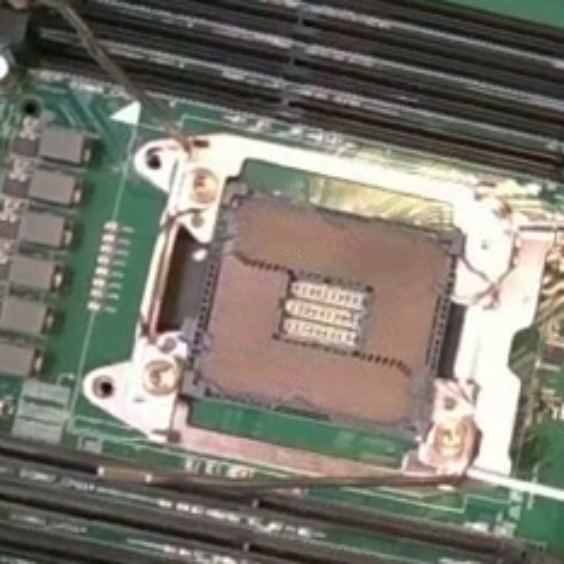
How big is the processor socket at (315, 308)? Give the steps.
Physical size ≈ 5.8 cm
Edges: (207, 288), (442, 332)
Apparent size = √((442 - 207)² + (332 - 288)²) = 239 px
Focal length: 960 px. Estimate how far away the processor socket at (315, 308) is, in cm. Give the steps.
Distance = focal length × physical size / apparent size = 960 × 5.8 / 239 = 23.3 cm
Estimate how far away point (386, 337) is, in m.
0.230
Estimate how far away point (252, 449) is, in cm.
22.8
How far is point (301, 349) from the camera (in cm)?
23.0
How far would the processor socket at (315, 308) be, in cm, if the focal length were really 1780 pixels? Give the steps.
Distance = focal length × physical size / apparent size = 1780 × 5.8 / 239 = 43.2 cm
